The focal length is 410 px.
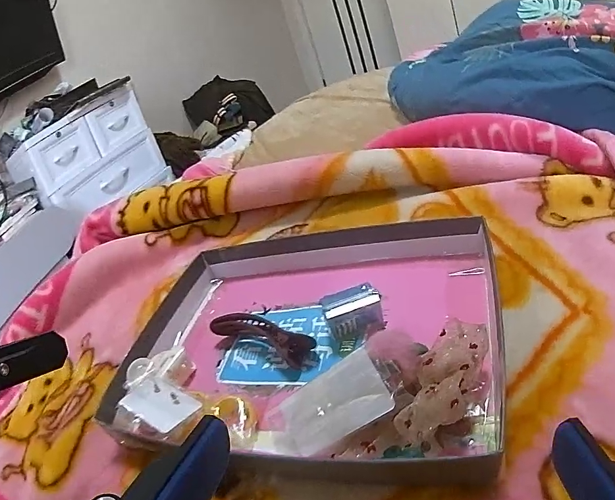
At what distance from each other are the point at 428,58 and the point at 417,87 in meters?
0.075

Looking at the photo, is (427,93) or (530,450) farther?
(427,93)

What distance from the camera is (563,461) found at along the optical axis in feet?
0.268

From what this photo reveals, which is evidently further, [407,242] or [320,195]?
[320,195]

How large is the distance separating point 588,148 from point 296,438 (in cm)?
42.8

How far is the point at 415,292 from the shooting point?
33.1 cm

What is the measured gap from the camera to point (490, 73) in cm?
49.0

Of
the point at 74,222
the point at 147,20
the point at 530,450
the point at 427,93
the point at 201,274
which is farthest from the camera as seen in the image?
the point at 147,20

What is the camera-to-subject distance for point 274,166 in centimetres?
51.9

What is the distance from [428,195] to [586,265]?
20.5 centimetres

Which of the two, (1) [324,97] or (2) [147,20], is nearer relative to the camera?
(1) [324,97]

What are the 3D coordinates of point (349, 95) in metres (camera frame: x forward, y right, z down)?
(1.194, 0.113, -0.482)

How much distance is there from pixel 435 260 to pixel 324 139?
560mm

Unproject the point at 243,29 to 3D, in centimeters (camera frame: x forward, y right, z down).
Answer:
(264.3, -53.6, -162.0)

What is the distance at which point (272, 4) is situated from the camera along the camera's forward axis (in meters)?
2.909

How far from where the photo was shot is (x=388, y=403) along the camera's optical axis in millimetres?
203

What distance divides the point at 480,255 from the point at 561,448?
27.6 cm

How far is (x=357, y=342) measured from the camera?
0.302 metres

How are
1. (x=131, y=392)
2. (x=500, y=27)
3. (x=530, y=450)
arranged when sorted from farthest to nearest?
1. (x=500, y=27)
2. (x=131, y=392)
3. (x=530, y=450)

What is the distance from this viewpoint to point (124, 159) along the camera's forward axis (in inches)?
59.03

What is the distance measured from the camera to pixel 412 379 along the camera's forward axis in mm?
213

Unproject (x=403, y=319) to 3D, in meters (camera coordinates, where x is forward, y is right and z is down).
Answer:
(0.308, 0.075, 0.055)

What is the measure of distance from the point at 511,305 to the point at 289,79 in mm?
3261
